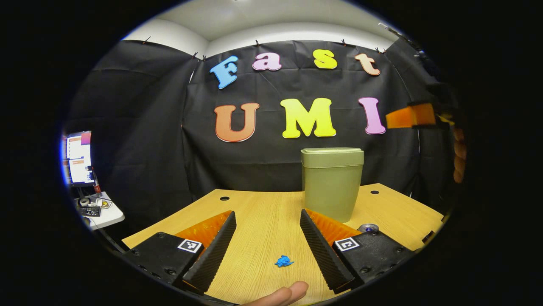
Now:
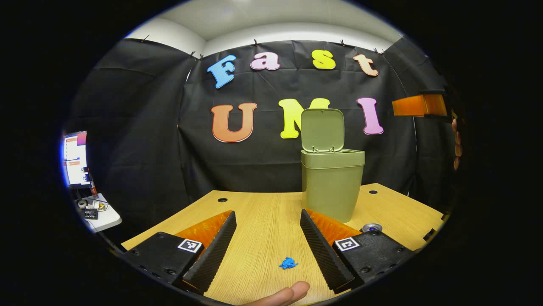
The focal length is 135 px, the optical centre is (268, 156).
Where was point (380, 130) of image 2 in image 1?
[382, 129]
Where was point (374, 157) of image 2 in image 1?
[377, 157]
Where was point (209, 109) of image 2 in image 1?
[212, 110]
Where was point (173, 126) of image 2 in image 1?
[177, 126]
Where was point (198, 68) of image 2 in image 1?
[201, 69]
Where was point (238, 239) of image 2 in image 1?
[238, 238]
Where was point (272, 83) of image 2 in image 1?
[274, 84]
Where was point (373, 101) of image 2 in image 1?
[375, 100]
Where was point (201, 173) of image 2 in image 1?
[204, 172]
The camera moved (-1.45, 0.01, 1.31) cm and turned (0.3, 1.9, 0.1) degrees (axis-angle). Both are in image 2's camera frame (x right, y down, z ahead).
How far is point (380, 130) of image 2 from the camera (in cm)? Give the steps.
Match in image 1: (382, 129)
Lens distortion: too large to triangulate
Depth: about 67.6 cm
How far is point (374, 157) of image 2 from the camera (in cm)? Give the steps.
Match in image 1: (377, 157)
Lens distortion: too large to triangulate
Depth: about 69.7 cm
